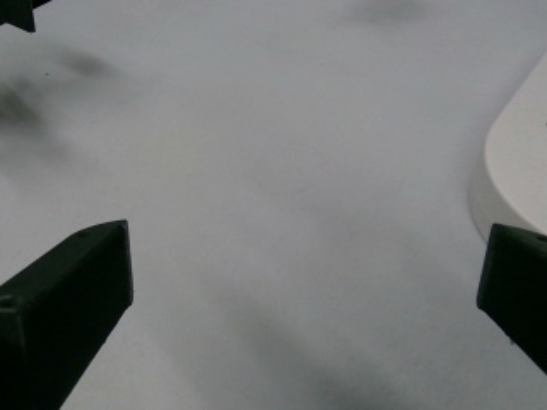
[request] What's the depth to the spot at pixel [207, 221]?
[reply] 20.0 centimetres.
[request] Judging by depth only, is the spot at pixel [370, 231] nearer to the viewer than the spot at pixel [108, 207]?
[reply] Yep.
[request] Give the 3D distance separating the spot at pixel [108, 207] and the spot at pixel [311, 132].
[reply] 13.1 centimetres.
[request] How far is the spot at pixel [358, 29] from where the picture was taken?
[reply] 28.5 centimetres.
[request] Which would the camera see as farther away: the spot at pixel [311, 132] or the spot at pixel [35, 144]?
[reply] The spot at pixel [35, 144].
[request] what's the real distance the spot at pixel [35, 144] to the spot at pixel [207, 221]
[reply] 18.1 centimetres.
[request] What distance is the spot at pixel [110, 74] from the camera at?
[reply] 32.7 centimetres.
